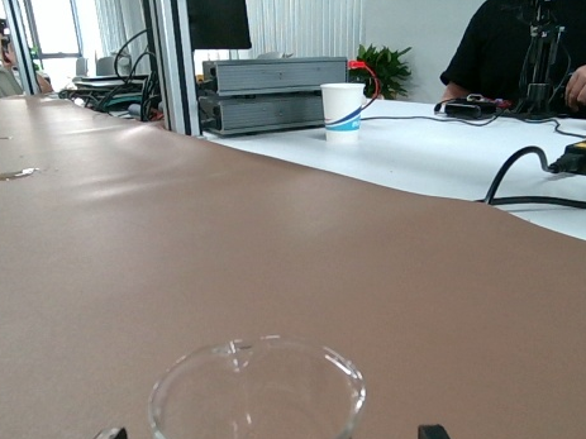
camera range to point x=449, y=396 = 18.6 cm
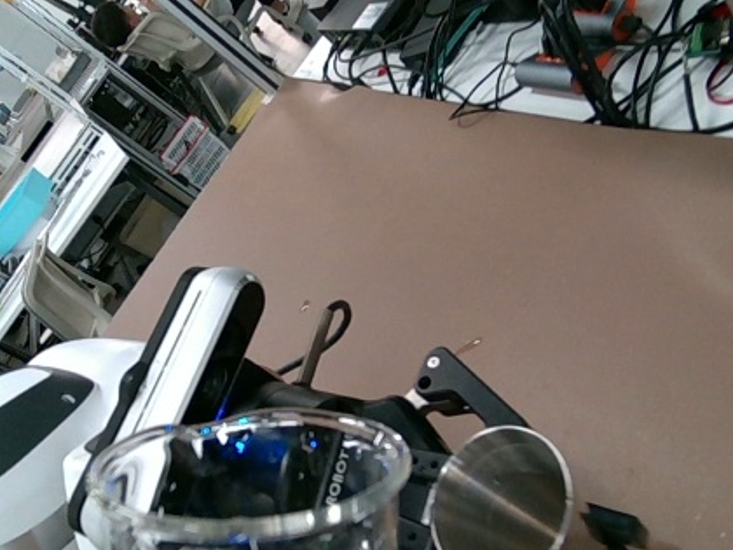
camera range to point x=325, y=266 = 87.0 cm
